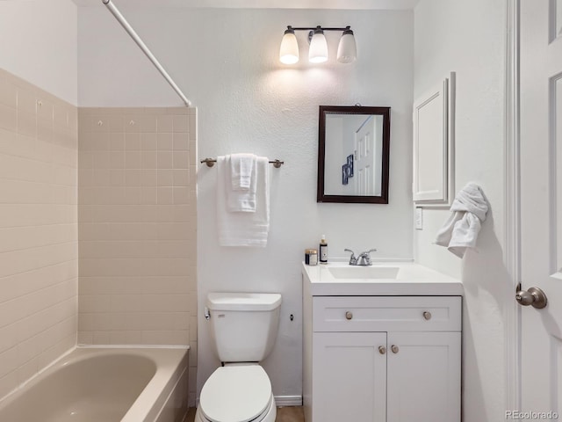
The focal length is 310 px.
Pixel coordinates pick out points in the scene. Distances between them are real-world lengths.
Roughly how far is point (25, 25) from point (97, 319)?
1.64m

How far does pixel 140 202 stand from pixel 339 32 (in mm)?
1648

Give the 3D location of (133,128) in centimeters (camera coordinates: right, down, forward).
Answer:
(-91, -51, 191)

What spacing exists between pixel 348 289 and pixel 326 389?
471mm

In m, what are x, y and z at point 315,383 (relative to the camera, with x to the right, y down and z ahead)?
(0.16, 0.80, 1.43)

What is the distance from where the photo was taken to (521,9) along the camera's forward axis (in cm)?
108

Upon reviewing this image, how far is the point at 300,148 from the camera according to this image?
1959 millimetres

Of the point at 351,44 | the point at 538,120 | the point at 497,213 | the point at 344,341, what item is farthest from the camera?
the point at 351,44

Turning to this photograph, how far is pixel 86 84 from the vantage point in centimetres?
192

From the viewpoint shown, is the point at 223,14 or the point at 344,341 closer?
the point at 344,341

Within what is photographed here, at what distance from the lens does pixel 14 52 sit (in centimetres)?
146

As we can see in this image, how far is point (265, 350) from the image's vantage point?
1.78 meters

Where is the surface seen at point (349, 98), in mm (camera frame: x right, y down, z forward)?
(432, -716, 1961)

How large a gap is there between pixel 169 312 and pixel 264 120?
1.34 metres

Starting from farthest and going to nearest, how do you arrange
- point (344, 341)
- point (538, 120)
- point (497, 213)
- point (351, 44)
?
point (351, 44) > point (344, 341) > point (497, 213) > point (538, 120)

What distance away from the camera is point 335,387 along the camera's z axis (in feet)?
4.66

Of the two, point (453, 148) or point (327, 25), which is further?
point (327, 25)

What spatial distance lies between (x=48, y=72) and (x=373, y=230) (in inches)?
81.9

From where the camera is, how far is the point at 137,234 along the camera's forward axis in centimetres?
192

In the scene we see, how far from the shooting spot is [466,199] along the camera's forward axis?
1271 mm

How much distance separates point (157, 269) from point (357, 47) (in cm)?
189

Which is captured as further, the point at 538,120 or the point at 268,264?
the point at 268,264

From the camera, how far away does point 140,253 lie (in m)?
1.93
